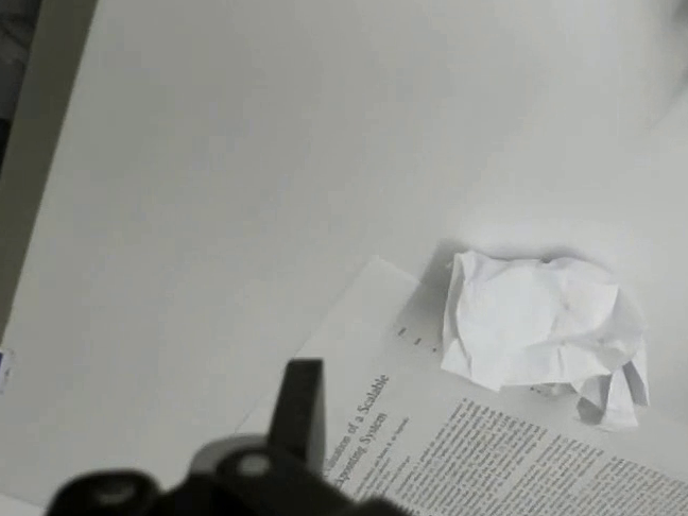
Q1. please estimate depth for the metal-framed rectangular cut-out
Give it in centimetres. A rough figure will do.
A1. 31

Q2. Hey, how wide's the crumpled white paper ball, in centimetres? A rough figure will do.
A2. 10

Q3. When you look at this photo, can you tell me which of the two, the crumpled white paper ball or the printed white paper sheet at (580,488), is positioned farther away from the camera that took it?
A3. printed white paper sheet

